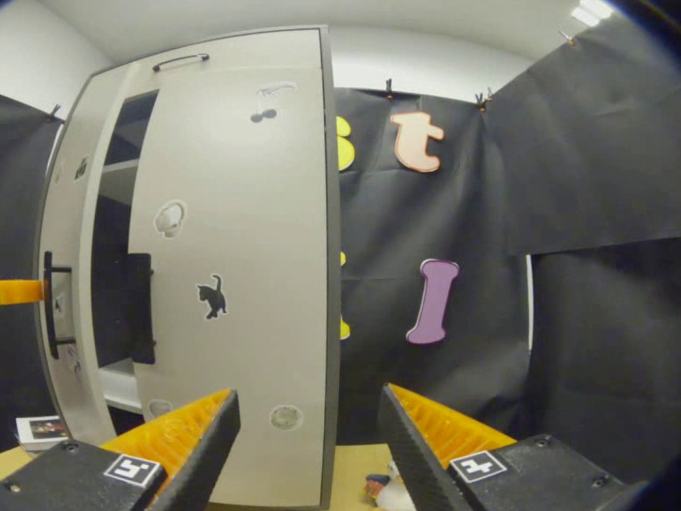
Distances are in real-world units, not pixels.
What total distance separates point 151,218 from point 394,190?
0.80m

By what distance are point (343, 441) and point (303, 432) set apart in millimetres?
822

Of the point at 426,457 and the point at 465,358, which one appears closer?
the point at 426,457

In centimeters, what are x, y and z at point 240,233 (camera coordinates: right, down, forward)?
(-12.2, -3.2, 35.5)

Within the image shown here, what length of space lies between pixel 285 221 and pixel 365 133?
795 mm

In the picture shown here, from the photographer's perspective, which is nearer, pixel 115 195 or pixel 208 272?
pixel 208 272

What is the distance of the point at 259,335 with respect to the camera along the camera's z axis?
34.5 cm

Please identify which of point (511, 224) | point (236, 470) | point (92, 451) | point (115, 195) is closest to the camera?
point (92, 451)

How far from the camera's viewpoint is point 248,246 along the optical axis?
354mm

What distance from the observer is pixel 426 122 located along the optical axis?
1.00m

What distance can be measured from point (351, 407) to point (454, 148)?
44.64 inches

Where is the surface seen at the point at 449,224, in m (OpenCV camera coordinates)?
(0.379, -0.126, 0.990)

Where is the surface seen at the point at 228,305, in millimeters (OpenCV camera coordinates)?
(-136, 69, 344)

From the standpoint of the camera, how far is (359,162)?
3.270 feet

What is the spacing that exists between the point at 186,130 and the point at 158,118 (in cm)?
7.2

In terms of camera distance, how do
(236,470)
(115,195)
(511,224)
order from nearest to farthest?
1. (236,470)
2. (115,195)
3. (511,224)

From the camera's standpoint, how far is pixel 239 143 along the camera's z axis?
37.0cm

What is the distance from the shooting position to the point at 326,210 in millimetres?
383

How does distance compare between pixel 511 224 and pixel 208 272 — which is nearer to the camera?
pixel 208 272

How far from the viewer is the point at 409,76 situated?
1051mm

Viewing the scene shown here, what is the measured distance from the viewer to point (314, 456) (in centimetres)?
34.1

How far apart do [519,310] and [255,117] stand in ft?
3.60

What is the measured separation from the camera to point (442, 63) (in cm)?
109.4
